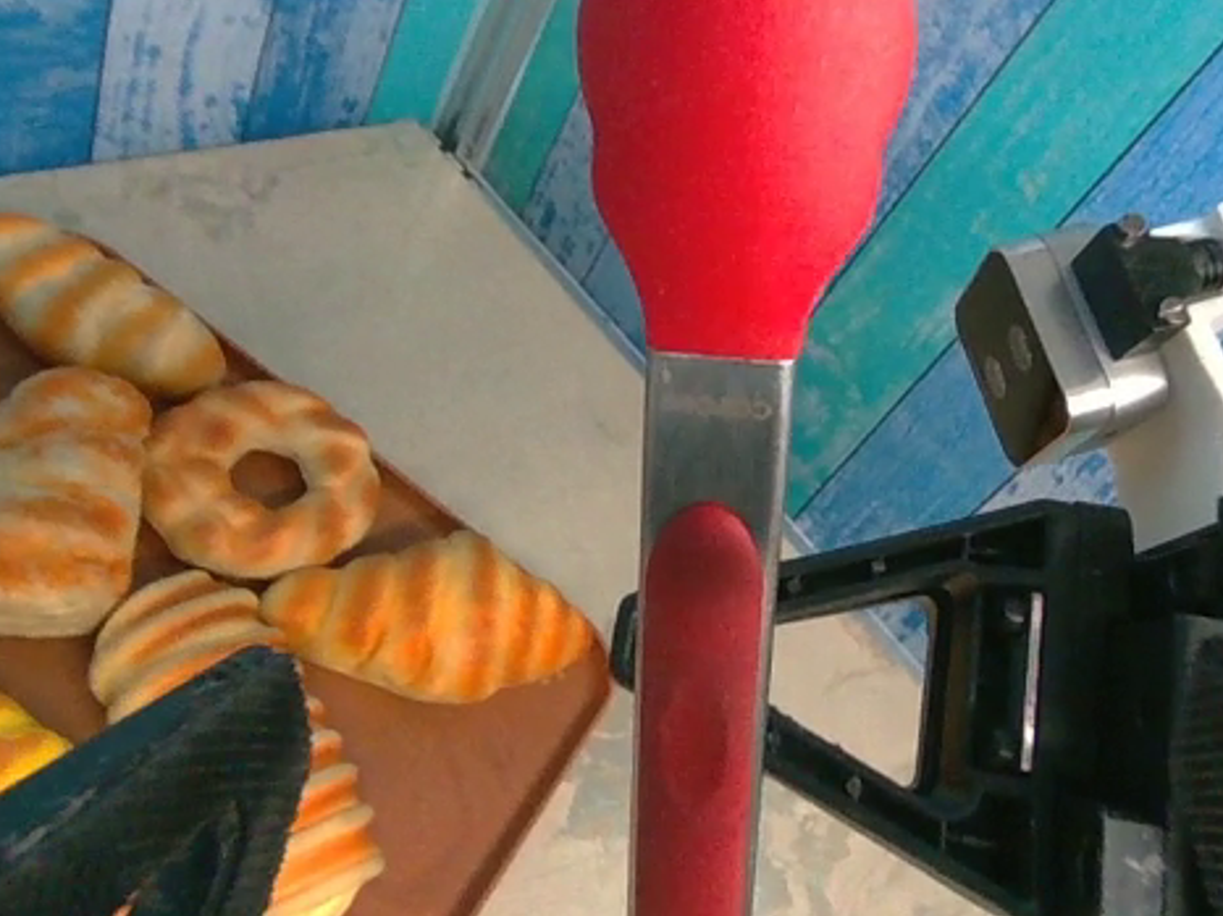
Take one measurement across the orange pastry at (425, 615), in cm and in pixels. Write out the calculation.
Actual size ≈ 6.9 cm
Endpoints: (409, 549), (447, 701)
Size in pixels = √((447 - 409)² + (701 - 549)²) = 157 px
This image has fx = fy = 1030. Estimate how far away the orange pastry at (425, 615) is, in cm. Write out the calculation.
Depth = focal length × actual size / size in pixels = 1030 × 6.9 / 157 = 45.3 cm
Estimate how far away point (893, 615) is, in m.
0.659
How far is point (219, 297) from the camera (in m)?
0.561
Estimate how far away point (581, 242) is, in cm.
78.4
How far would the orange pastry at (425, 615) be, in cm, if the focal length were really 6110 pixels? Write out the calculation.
Depth = focal length × actual size / size in pixels = 6110 × 6.9 / 157 = 268.5 cm
